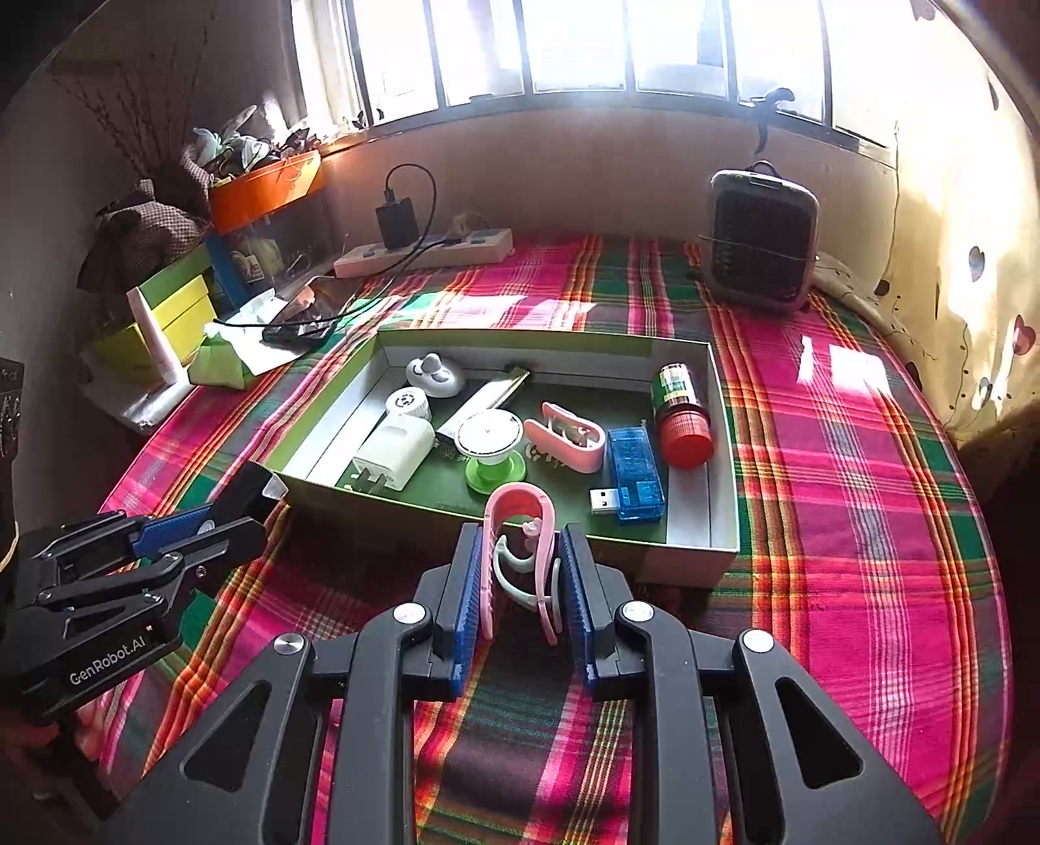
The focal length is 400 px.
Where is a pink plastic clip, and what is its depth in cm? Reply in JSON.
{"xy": [583, 455], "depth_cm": 20.5}
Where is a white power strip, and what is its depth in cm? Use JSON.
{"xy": [489, 244], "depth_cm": 45.4}
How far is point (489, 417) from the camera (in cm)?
20.5
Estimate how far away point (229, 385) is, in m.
0.328
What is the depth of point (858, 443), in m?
0.202
